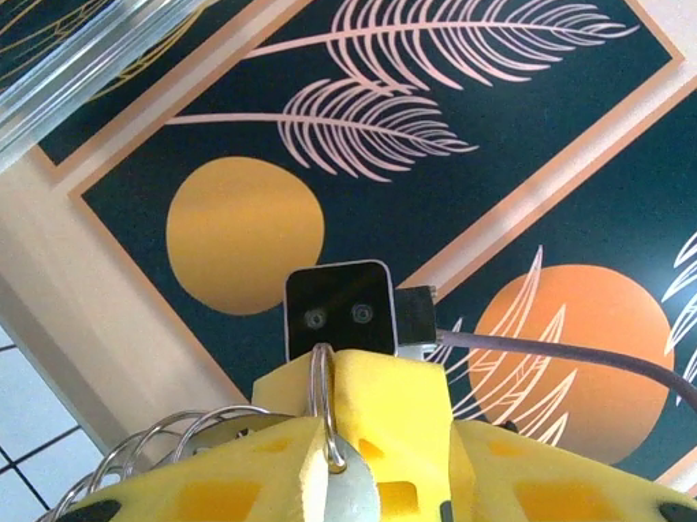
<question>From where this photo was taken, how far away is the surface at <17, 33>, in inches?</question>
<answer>About 21.0in</answer>
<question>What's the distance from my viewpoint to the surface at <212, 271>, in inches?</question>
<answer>About 24.4in</answer>
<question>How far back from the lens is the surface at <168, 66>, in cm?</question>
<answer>About 61.5cm</answer>
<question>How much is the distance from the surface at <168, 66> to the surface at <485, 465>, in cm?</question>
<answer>About 63.5cm</answer>
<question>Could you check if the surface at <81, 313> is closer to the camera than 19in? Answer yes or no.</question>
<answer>No</answer>
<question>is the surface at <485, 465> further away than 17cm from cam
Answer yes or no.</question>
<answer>No</answer>
